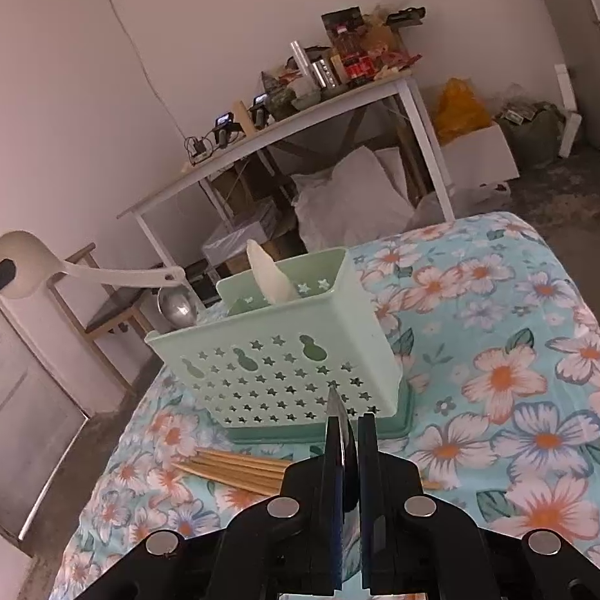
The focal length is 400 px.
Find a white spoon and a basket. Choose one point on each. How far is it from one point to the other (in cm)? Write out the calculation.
White spoon: pixel (37, 264), depth ~ 24.2 cm
Basket: pixel (262, 366), depth ~ 28.3 cm
Gap in the image plane ~ 20.9 cm
Depth gap = 28.3 - 24.2 = 4.1 cm
Distance = sqrt(gap in the image plane**2 + depth gap**2) = sqrt(20.9**2 + 4.1**2) = 21.3 cm
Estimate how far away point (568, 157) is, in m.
1.768
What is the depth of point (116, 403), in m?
1.648
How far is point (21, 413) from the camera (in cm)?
133.7
